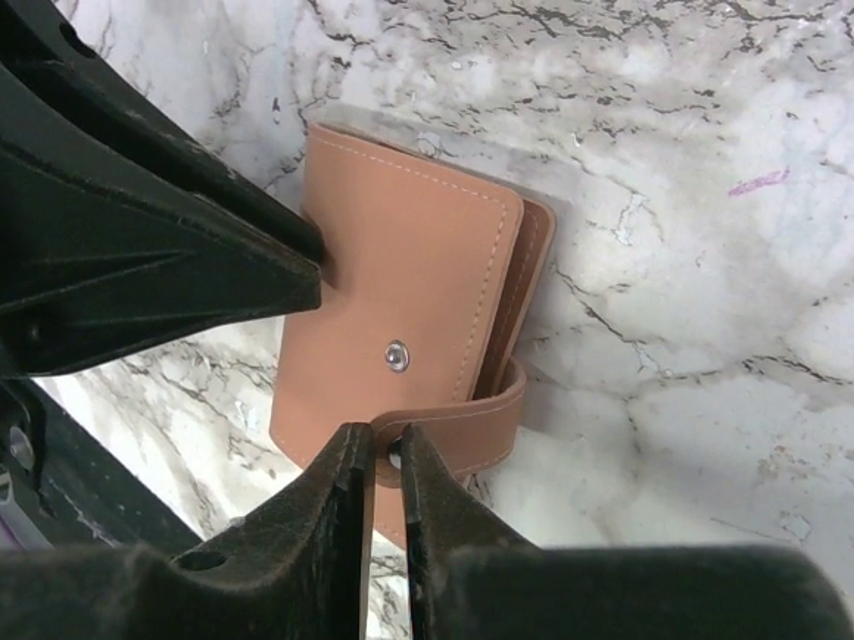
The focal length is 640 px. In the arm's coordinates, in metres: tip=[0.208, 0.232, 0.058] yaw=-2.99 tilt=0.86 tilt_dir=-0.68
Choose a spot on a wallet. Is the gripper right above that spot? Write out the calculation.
Wallet: at (398, 353)
Going straight down, the gripper lands at: (448, 407)
Gap right in the image ~ -0.017 m
Gap up in the image ~ 0.012 m
Image right, in the arm's axes = (cos(yaw), sin(yaw)) = (cos(-2.99), sin(-2.99)) = (-0.989, -0.151)
Image up, in the arm's axes = (-sin(yaw), cos(yaw)) = (0.151, -0.989)
Move = gap right * image right + gap up * image up = -0.017 * (-0.989, -0.151) + 0.012 * (0.151, -0.989) = (0.019, -0.009) m
New position = tip + move = (0.208, 0.232) + (0.019, -0.009) = (0.227, 0.223) m
Length of the move = sqrt(0.019**2 + (-0.009)**2) = 0.021 m
Lined up (within 0.02 m)? 0.021 >= 0.02, so no
